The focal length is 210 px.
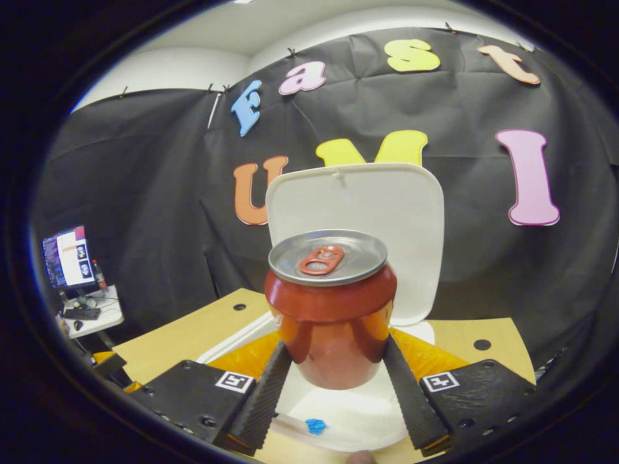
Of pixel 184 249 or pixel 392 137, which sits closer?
pixel 392 137

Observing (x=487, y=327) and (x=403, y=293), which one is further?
(x=487, y=327)

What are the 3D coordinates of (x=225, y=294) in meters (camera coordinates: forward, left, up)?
(1.061, 0.492, -0.398)

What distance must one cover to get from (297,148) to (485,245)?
690mm

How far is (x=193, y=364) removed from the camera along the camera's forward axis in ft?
0.220

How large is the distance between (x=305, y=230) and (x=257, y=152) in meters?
0.724

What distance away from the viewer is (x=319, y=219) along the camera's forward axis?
208 millimetres

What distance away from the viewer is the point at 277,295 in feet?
0.276

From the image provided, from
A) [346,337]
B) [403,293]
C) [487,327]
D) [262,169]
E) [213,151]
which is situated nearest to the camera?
[346,337]

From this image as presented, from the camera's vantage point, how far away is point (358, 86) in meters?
0.514

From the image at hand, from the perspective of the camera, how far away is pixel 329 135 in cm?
59.8

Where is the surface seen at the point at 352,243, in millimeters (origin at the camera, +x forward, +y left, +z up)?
(101, -21, -7)

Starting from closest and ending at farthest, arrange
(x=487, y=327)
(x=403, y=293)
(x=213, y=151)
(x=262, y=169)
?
(x=403, y=293)
(x=487, y=327)
(x=262, y=169)
(x=213, y=151)

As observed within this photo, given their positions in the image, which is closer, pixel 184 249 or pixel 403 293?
pixel 403 293

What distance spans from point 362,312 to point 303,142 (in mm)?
710

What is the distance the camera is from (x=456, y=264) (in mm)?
430

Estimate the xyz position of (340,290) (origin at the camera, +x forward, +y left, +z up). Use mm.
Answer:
(75, -11, -25)

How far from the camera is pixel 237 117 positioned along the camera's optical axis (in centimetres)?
86.7

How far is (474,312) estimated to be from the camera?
41.5 cm

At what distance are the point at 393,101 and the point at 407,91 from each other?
6.6 centimetres

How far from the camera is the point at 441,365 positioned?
0.064 metres

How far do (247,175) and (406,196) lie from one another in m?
0.796

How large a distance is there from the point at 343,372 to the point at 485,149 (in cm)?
60.0
